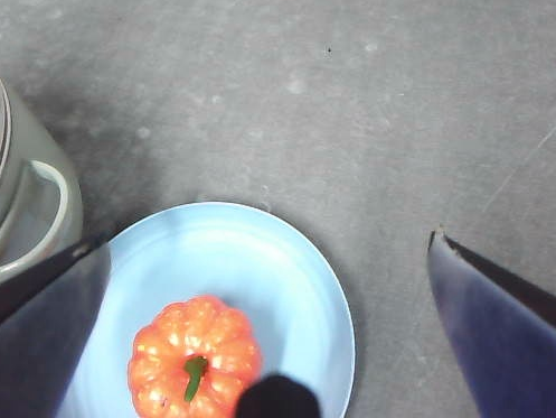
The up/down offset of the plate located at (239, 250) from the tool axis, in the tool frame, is 14 cm down.
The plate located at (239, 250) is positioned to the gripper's left.
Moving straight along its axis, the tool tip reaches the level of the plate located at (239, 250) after 21 cm.
